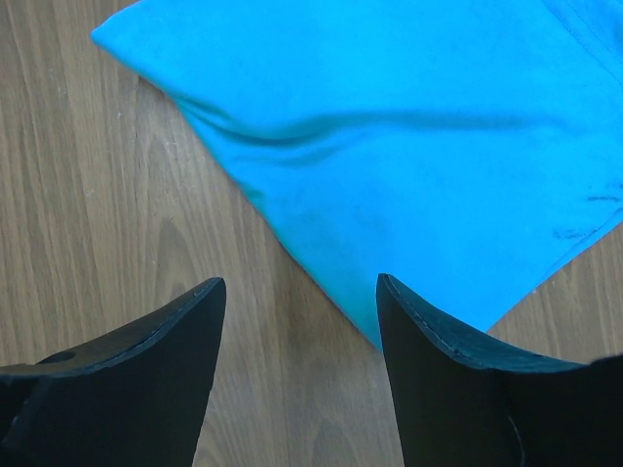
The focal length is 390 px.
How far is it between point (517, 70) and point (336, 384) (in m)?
0.190

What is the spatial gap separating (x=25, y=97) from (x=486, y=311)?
274 millimetres

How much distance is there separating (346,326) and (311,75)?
0.430 feet

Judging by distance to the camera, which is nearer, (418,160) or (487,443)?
(487,443)

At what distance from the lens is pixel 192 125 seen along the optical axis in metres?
0.205

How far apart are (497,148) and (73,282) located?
0.238m

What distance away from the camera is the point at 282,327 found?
0.207 meters

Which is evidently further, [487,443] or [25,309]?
[25,309]

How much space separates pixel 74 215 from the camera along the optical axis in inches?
8.33

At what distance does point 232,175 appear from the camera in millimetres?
205

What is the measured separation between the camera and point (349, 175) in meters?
0.201

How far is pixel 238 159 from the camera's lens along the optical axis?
0.203 meters

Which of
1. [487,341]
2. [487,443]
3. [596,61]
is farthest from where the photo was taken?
[596,61]

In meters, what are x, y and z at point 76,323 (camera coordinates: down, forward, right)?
(0.049, 0.211, -0.129)

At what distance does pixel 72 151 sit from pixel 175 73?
76mm

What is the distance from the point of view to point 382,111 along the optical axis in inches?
7.75

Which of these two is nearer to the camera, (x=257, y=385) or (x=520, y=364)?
(x=520, y=364)

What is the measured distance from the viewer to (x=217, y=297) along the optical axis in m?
0.138

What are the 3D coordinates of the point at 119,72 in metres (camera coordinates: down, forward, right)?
(-0.088, 0.211, -0.105)

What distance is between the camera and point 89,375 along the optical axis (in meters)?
0.061

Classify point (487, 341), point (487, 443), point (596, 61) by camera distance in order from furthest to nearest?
point (596, 61), point (487, 341), point (487, 443)

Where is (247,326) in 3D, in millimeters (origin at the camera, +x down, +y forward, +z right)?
(50, 208, -34)

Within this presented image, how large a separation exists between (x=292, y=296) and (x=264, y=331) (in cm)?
2.4
